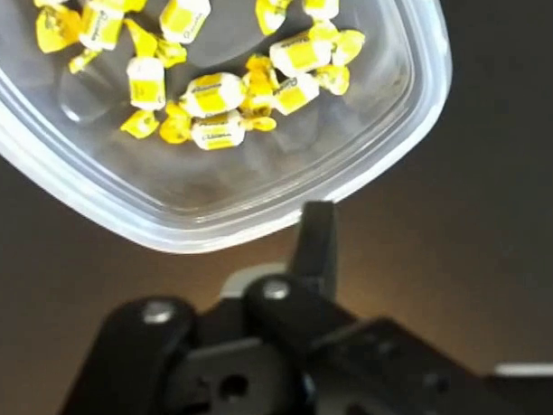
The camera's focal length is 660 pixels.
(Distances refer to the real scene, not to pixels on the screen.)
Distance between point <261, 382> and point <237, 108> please 9.0 inches
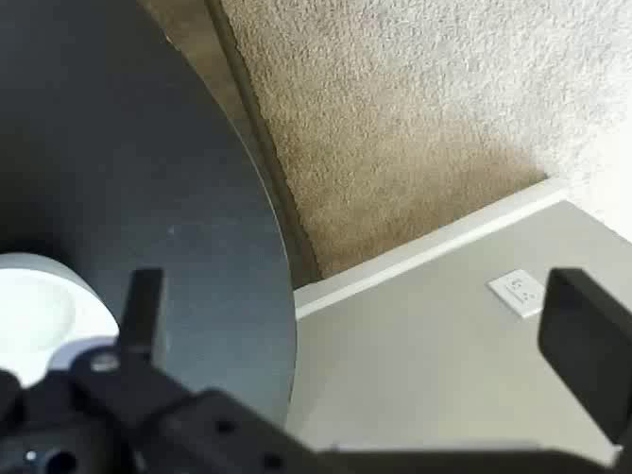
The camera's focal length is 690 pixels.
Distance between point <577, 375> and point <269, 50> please 41.3 inches
